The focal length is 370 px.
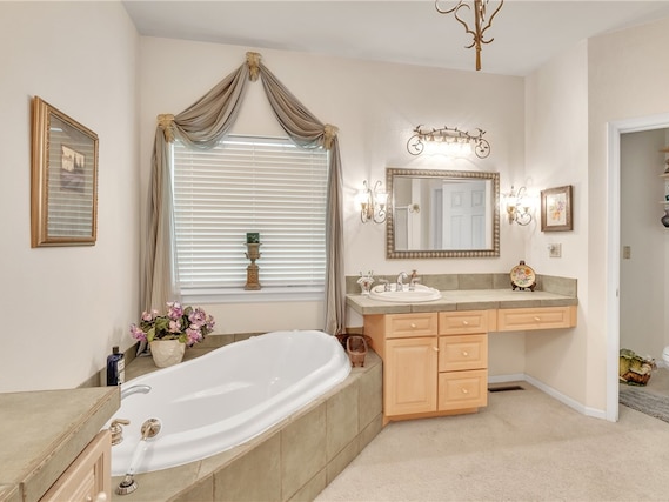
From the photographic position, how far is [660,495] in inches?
70.6

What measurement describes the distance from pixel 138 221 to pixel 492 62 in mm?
3020

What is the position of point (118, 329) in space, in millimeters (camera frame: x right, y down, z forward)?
(-1305, 475, 2248)

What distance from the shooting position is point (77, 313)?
1.76m

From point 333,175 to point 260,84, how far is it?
892 millimetres

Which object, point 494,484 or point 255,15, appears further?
point 255,15

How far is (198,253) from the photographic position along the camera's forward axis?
2.81 meters

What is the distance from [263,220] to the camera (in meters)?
2.88

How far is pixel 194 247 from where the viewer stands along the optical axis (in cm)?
280

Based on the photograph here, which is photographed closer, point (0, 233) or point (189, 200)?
point (0, 233)

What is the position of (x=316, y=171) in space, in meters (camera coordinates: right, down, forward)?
(-0.14, -0.64, 2.94)

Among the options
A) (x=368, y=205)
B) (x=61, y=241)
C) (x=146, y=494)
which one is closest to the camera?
(x=146, y=494)

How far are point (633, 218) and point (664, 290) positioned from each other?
29.9 inches

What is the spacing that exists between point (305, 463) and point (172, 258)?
5.41 feet

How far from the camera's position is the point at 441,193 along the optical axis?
3.11m

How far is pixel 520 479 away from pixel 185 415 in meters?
1.89

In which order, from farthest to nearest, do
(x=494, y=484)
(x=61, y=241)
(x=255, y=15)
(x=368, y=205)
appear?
(x=368, y=205) → (x=255, y=15) → (x=494, y=484) → (x=61, y=241)

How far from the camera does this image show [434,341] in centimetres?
249

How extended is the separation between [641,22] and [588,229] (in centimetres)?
141

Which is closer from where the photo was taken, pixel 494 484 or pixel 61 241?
pixel 61 241

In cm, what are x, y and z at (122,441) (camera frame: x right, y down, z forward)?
(-80, 72, 141)

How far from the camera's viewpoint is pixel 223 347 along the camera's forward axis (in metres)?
2.48

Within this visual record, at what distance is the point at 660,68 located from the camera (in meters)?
2.36
